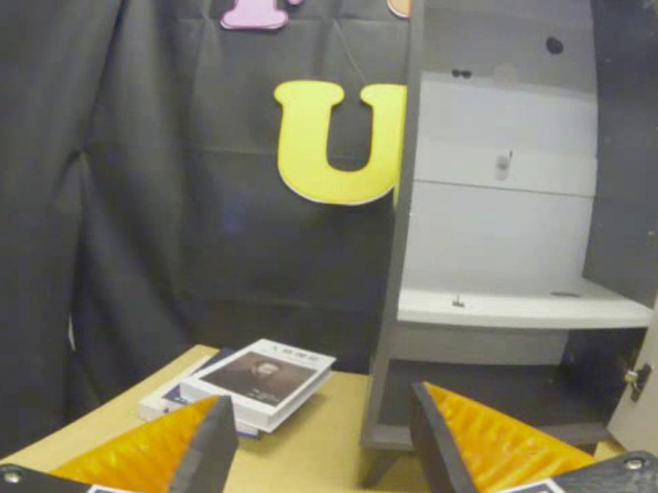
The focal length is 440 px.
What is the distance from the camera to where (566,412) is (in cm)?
51.8

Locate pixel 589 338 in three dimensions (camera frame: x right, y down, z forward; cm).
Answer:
(41.6, 18.3, 59.4)

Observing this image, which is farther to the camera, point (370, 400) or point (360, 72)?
point (360, 72)

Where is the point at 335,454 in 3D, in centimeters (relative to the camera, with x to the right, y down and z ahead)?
(1.3, 37.7, 61.4)

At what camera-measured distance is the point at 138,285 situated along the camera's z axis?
92.9cm

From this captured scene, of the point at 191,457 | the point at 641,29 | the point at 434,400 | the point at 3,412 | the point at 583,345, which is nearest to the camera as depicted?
the point at 191,457

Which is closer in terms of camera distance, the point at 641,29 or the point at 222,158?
the point at 641,29

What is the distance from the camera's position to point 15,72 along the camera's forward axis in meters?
0.666

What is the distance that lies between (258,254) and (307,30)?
0.594 m

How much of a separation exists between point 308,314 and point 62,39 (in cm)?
92.2

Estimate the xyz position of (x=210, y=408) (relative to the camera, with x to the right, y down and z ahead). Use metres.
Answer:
(-0.041, 0.067, 0.142)

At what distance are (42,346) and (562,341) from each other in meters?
1.063

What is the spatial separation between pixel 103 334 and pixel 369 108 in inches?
34.02

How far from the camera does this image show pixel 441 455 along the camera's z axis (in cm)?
10.9

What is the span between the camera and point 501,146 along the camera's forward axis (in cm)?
66.2

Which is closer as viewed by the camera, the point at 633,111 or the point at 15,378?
the point at 633,111

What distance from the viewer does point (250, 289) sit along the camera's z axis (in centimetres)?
93.1

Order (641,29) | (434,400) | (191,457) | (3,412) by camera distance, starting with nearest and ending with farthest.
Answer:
1. (191,457)
2. (434,400)
3. (641,29)
4. (3,412)

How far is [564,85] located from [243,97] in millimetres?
670

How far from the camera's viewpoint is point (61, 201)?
2.730 feet

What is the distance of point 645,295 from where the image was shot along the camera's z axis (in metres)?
0.459

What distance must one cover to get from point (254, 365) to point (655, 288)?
61.4 cm

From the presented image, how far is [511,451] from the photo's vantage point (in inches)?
4.07
